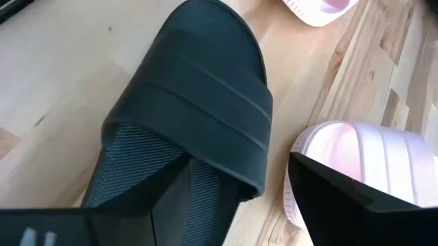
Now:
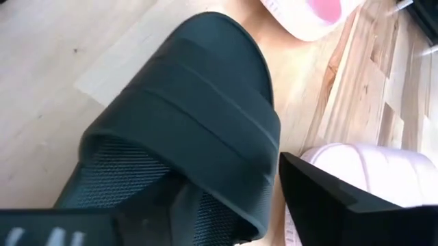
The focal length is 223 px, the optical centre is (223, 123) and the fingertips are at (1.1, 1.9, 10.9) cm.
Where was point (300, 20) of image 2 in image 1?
[309, 6]
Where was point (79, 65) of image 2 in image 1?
[113, 41]
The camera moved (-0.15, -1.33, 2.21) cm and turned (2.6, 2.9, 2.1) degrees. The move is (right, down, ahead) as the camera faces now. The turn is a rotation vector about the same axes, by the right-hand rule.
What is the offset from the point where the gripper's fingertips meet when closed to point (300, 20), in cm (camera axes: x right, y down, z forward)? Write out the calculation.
Match in image 1: (309, 6)
Lens distortion: small
Without the rotation = (309, 6) rotated by (-2.6, -2.9, -2.1) degrees = (291, 18)
Parallax in x = 291 - 300 = -9 px, too small to triangulate
Depth ≈ 20.6 cm
Right of the camera = (x - centre x) * depth / focal length = (300 - 223) * 20.6 / 223 = 7.1 cm
Down from the camera = (y - centre y) * depth / focal length = (20 - 123) * 20.6 / 223 = -9.5 cm
From the fingertips = (right, down, depth) - fingertips = (7.1, -9.5, 20.6) - (1.1, 1.9, 10.9) = (6.0, -11.4, 9.7) cm
Would the fingertips close on that exact spot? no
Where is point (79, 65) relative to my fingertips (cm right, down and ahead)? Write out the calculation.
Match in image 1: (113, 41)
Lens distortion: small
Without the rotation = (113, 41) rotated by (-2.6, -2.9, -2.1) degrees = (98, 55)
Parallax in x = 98 - 79 = 19 px
Pixels from centre = 98 - 223 = -125 px
Depth = (focal length * move right - pixels from centre * move ahead) / parallax = (223 * (-0.15) - (-125) * 2.21) / 19 = (-33.45 - (-276.25)) / 19 = 242.8 / 19 = 12.8 cm
Right of the camera ≈ -8.4 cm
Down from the camera ≈ -3.4 cm
From the fingertips = (right, down, depth) - fingertips = (-8.4, -3.4, 12.8) - (1.1, 1.9, 10.9) = (-9.5, -5.3, 1.9) cm
Would the fingertips close on that exact spot? no
